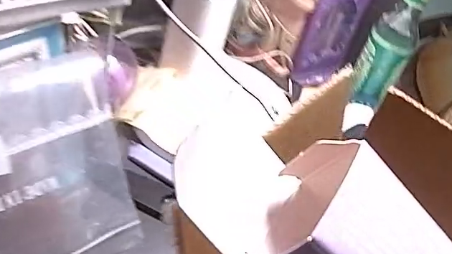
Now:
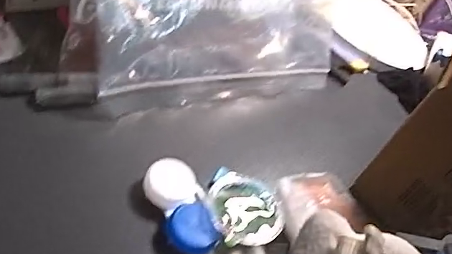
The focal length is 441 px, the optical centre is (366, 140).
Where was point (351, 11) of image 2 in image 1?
[176, 107]
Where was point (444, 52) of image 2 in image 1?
hidden
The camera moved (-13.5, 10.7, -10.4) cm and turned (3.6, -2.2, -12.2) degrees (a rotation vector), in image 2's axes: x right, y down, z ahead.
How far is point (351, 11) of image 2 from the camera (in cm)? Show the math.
In image 1: (176, 107)
Lens distortion: too large to triangulate
Depth by eye ~ 51.1 cm
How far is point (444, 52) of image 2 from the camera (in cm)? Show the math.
In image 1: hidden, so can't triangulate
Depth by eye ~ 51.9 cm
